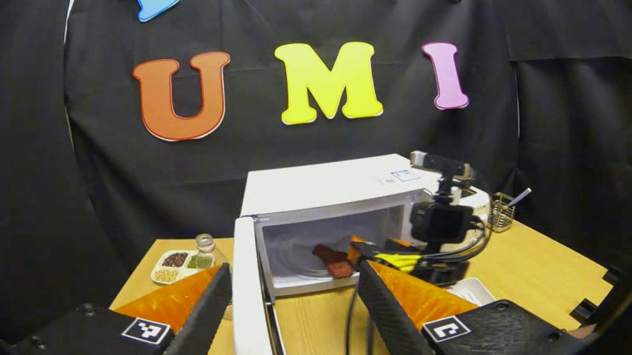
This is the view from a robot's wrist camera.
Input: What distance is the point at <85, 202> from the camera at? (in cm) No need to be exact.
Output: Its depth is about 59 centimeters.
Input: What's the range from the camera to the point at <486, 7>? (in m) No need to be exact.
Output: Maybe 0.74 meters.
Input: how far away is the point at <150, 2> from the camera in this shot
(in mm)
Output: Maybe 557 millimeters.
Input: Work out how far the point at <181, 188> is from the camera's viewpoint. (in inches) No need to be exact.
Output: The depth is 29 inches.
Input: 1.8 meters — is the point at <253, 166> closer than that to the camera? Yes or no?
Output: Yes
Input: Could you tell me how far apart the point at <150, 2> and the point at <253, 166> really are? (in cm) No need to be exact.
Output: I get 73 centimeters.
